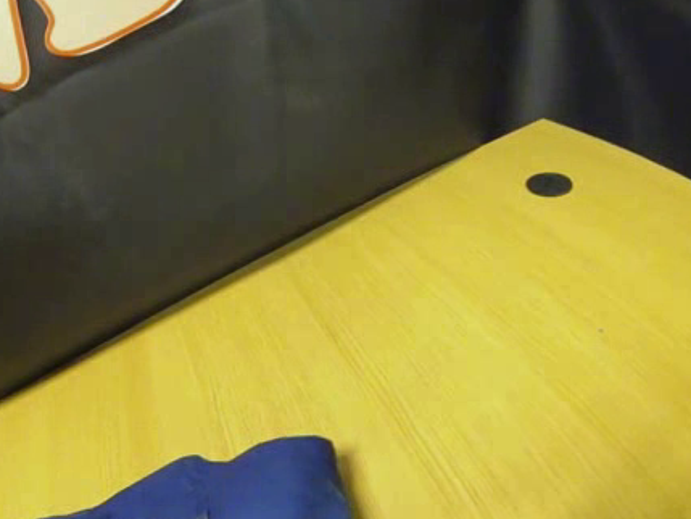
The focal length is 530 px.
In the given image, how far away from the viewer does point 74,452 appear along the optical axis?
0.47m

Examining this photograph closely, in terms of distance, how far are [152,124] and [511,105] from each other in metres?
0.52

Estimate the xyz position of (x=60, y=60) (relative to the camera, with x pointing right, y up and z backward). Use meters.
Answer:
(-0.277, 0.259, -0.455)

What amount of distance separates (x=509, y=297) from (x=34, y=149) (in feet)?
1.69

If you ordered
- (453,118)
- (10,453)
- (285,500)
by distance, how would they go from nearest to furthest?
(285,500) < (10,453) < (453,118)

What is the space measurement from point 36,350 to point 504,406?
55.9 centimetres

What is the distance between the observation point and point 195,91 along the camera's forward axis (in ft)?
1.77

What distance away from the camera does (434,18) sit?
62.4cm

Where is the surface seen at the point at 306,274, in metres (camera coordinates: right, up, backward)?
(-0.046, -0.021, -0.616)

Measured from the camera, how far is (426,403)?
0.41 m

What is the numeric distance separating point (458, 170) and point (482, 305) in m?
0.29

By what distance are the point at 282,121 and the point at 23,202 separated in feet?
1.04

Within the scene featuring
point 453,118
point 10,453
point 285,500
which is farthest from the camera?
point 453,118

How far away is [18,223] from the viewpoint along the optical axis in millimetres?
495

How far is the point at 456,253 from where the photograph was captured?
1.841 ft

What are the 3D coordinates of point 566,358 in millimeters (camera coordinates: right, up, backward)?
(192, -82, -404)

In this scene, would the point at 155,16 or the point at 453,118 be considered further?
the point at 453,118

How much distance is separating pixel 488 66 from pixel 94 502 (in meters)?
0.80

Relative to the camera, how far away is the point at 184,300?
2.135 ft

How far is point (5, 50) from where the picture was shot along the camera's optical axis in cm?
42.0

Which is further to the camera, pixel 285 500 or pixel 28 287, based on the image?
pixel 28 287

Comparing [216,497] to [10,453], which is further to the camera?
[10,453]

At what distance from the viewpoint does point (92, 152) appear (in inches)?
20.06
